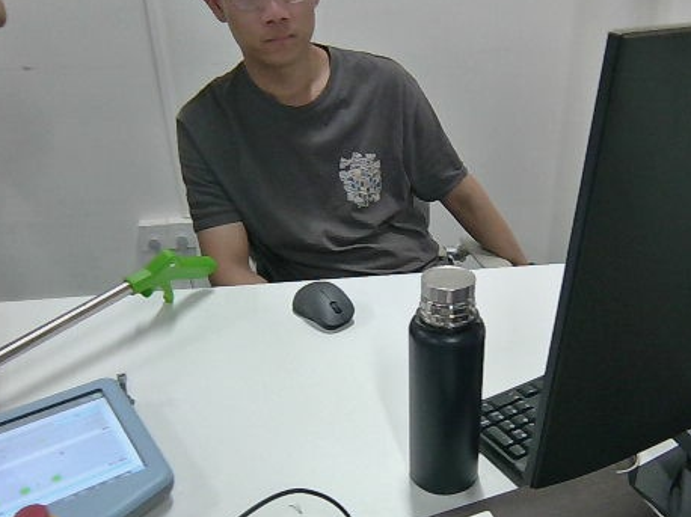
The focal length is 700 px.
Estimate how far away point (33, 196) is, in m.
2.135
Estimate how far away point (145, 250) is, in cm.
224.1
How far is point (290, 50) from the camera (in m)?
1.121
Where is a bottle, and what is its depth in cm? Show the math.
Pixel: (444, 327)
Edge pixels: (409, 379), (482, 379)
Size in pixels = 482 - 409 = 73 px
Actual size ≈ 6.6 cm
Depth = focal length * actual size / size in pixels = 700 * 6.6 / 73 = 63.3 cm
